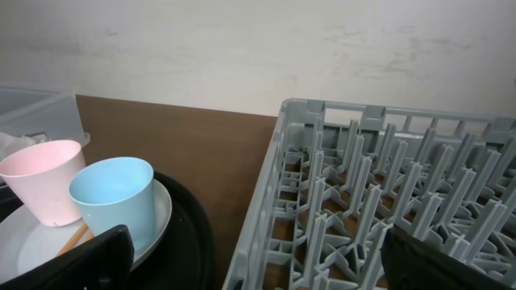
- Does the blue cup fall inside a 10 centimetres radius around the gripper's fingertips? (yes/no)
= no
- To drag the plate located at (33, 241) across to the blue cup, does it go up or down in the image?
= up
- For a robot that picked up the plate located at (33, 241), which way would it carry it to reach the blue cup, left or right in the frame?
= right
